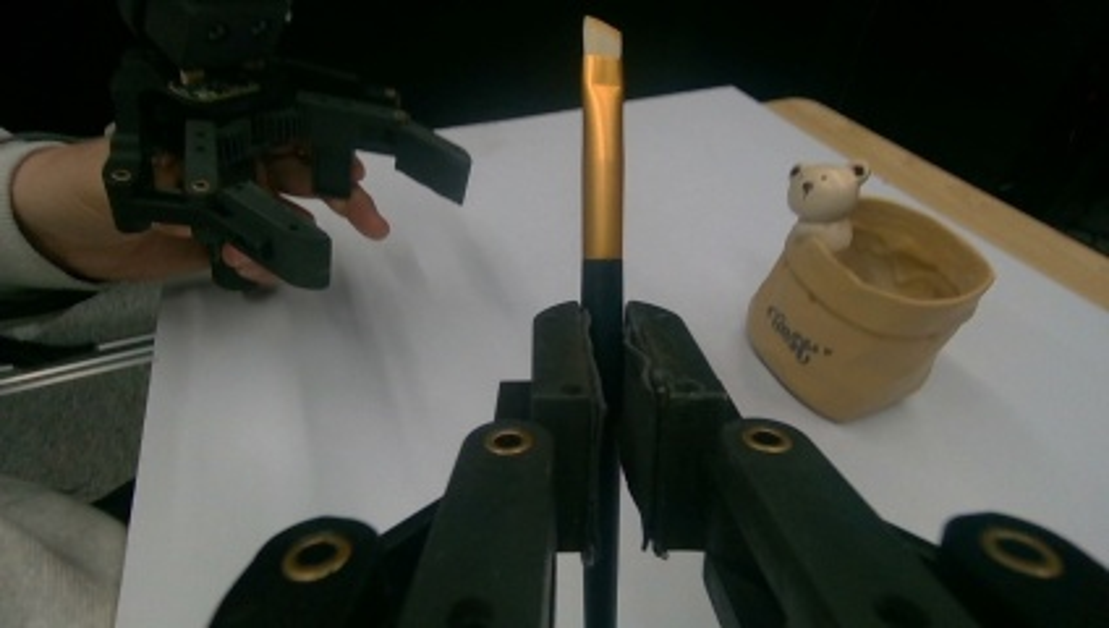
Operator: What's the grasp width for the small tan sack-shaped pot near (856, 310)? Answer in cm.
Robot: Maybe 7 cm.
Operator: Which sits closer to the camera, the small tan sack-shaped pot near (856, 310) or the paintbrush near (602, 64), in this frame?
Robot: The paintbrush is closer to the camera.
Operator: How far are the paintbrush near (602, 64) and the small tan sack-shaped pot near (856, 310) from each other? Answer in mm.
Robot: Estimated: 184 mm.
